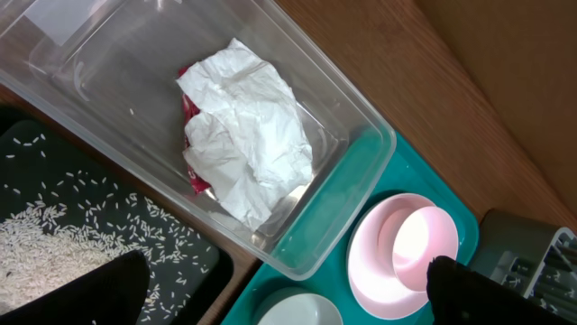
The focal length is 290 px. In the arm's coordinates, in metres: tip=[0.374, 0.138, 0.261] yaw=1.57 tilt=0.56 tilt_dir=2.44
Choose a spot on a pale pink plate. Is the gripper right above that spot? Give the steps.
Pale pink plate: pixel (389, 301)
Where the gripper would land: (208, 188)
Error right in the image ≈ 0.270 m
Error up in the image ≈ -0.190 m
Image right, in the arm's axes = (cos(yaw), sin(yaw)) = (cos(1.57), sin(1.57)) = (0.001, 1.000)
Image up, in the arm's axes = (-sin(yaw), cos(yaw)) = (-1.000, 0.001)
Move = error right × image right + error up × image up = 0.270 × (0.001, 1.000) + (-0.190) × (-1.000, 0.001) = (0.190, 0.270) m
Goal = tip + move = (0.374, 0.138) + (0.190, 0.270) = (0.564, 0.408) m
Distance to move = √(0.190² + 0.270²) = 0.330 m
Lined up (within 0.02 m)? 0.330 ≥ 0.02, so no
